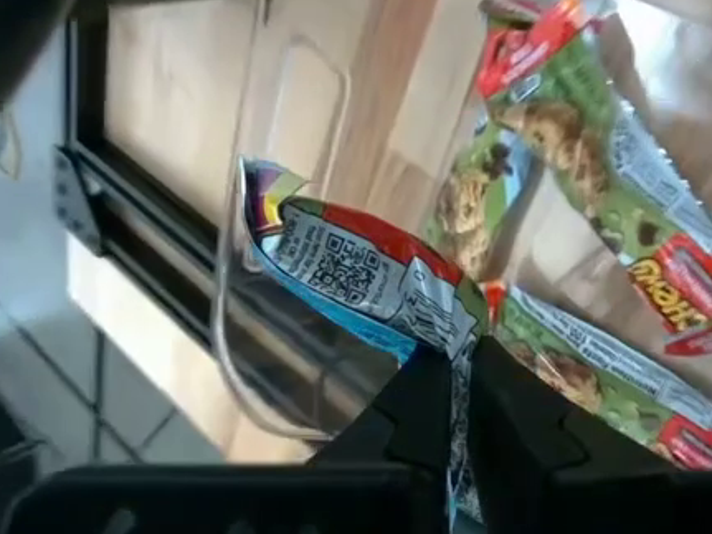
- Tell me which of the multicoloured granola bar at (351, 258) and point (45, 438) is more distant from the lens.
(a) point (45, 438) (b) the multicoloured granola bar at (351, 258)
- (a)
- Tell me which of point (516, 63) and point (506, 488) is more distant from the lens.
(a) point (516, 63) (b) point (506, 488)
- (a)
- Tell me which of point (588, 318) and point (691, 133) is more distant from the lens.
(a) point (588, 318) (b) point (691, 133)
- (a)
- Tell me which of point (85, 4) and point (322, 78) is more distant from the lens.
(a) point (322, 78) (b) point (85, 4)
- (a)
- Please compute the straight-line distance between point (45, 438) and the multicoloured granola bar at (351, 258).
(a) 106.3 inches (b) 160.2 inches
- (b)
